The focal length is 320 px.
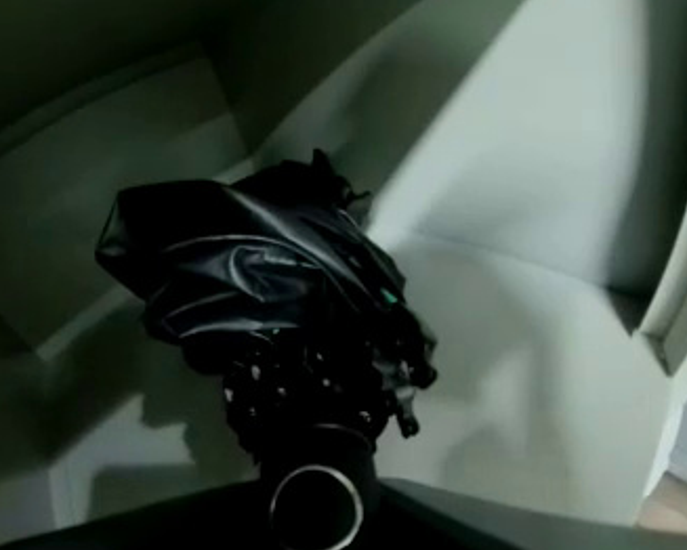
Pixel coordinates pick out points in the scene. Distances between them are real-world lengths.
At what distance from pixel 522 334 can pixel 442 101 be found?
13.5cm

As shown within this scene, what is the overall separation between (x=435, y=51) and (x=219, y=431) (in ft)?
0.758

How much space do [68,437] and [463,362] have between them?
0.248m

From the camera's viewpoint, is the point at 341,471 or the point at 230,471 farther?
the point at 230,471

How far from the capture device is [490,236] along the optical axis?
19.9 cm

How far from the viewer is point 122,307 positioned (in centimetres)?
26.5

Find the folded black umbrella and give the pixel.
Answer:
(253, 265)

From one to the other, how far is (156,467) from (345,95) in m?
0.262

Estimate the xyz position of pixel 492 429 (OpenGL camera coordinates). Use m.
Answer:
(0.061, -0.060, -0.113)

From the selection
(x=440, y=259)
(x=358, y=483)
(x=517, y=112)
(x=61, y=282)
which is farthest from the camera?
(x=61, y=282)

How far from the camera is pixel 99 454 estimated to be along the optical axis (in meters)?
0.133

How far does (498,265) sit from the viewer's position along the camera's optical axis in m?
0.192

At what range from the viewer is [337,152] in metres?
0.256

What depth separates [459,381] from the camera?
0.443 ft

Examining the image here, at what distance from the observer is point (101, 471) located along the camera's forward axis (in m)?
0.124

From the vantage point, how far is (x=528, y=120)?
147mm

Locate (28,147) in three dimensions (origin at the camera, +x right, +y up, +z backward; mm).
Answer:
(-271, 124, -195)

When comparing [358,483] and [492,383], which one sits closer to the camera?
[358,483]
